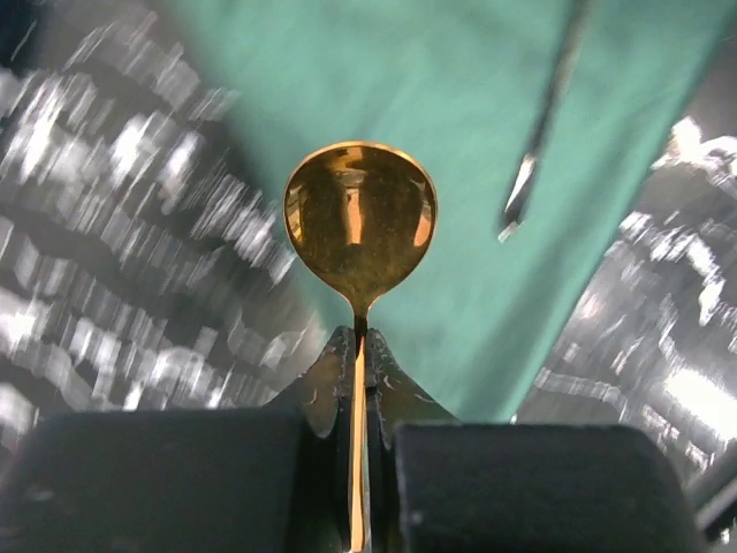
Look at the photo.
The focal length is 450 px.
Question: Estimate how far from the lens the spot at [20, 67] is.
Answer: I'd estimate 23.4 cm.

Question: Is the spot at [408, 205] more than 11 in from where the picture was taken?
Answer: Nope.

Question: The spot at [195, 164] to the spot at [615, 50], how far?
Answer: 22.8 cm

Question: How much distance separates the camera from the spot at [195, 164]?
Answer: Roughly 24.3 cm.

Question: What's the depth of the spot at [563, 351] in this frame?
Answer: Close to 26.0 cm.

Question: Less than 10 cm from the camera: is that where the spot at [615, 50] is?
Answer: Nope.

